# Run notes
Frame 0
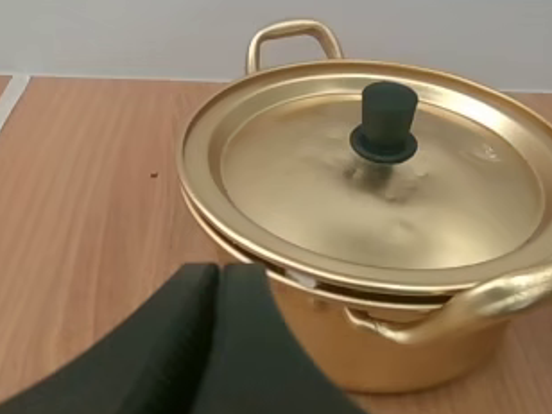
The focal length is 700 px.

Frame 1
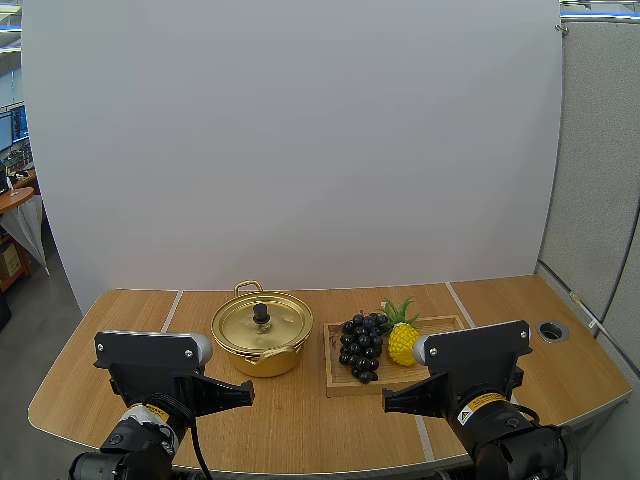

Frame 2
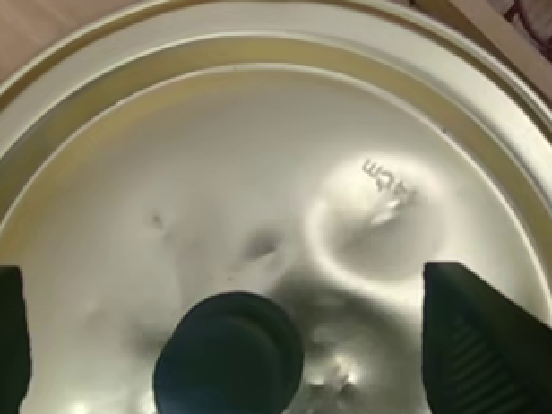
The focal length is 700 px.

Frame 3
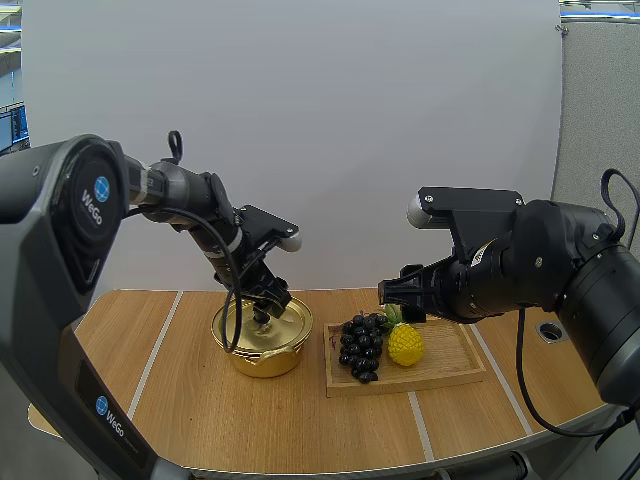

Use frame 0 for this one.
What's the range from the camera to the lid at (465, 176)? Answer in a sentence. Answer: The lid at (465, 176) lies at roughly 283 mm from the camera.
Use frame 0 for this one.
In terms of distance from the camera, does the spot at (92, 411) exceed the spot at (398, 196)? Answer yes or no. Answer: No
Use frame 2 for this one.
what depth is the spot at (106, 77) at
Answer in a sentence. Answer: The z-distance from the camera to the spot at (106, 77) is 163 mm.
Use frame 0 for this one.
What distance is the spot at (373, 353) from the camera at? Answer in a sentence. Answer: The range from the camera to the spot at (373, 353) is 259 mm.
